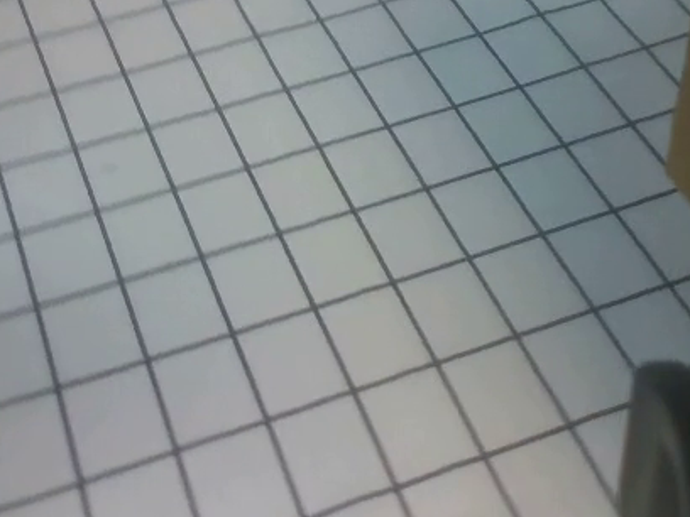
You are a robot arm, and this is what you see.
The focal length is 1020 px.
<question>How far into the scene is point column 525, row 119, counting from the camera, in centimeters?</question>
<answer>54.8</answer>
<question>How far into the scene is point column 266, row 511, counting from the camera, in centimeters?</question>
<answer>40.3</answer>
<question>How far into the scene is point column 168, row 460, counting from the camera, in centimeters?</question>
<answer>41.4</answer>
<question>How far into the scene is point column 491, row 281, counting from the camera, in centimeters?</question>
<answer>48.0</answer>
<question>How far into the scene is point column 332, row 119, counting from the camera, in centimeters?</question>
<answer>54.4</answer>
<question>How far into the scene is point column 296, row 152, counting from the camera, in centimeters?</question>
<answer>52.8</answer>
